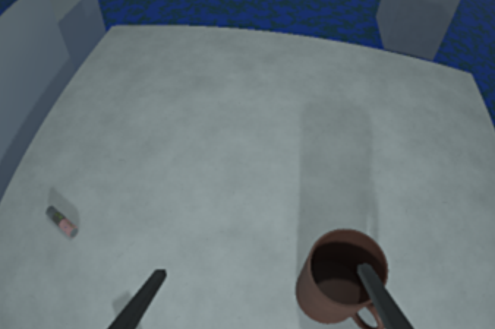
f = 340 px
For the mug, give the up-or-down offset from the gripper's boresight in the wrist image.
128 millimeters down relative to the gripper axis.
Measure the sideways offset of the battery from the jaws.
Around 302 millimeters left.
if the hand moves 400 millimeters straight ahead, does it still fall short of the battery
Yes or no?
no
In the image seen by the wrist camera, must the arm shift upward or downward to aim at the surface at <236, 315>?
It has to go down to point at the surface at <236, 315>.
The gripper must shift which way to line up with the mug, left or right?
From what I can see, right.
Operator check: the surface at <437, 300> left or right of TCP?
Right.
